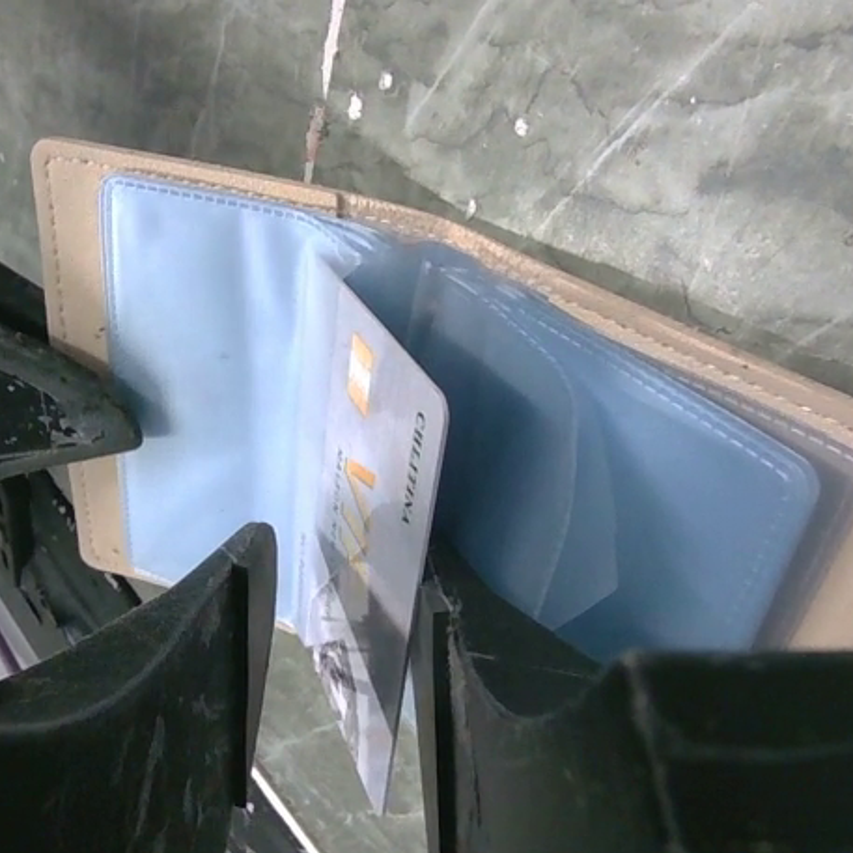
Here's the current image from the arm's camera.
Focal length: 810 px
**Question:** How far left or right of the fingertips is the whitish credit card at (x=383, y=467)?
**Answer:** Maybe 0.007 metres to the right.

